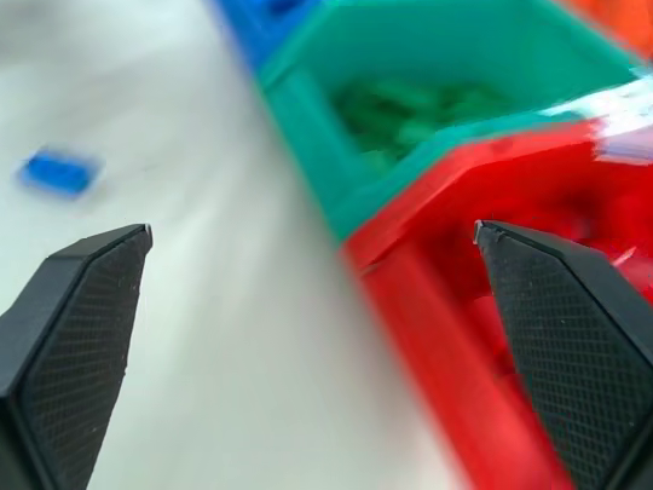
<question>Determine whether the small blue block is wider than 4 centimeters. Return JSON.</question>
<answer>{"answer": false}</answer>
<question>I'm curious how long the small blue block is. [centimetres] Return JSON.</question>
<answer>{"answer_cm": 3.1}</answer>
